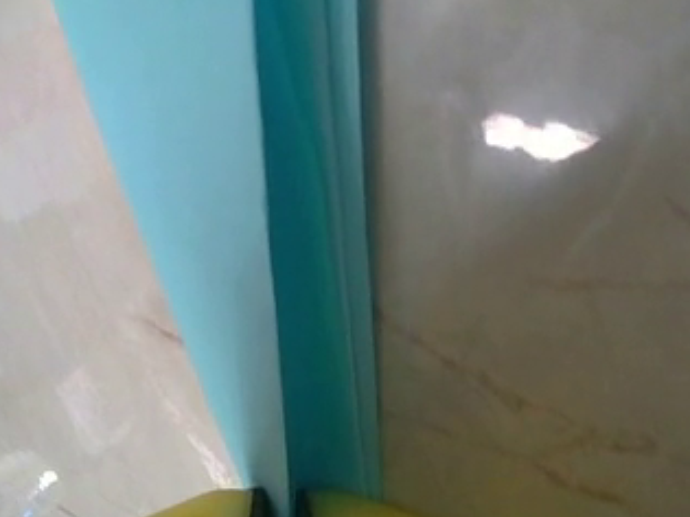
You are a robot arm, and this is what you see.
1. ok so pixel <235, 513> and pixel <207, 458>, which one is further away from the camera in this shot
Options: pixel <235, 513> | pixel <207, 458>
pixel <207, 458>
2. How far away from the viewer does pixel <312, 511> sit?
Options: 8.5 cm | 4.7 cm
8.5 cm
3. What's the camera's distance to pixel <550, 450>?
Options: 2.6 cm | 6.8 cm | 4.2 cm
6.8 cm
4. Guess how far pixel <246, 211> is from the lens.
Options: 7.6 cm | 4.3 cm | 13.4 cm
7.6 cm
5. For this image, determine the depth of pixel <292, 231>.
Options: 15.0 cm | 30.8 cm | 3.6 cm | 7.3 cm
7.3 cm
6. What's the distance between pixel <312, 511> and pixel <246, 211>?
3.0 cm
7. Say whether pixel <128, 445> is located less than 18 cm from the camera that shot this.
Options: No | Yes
Yes
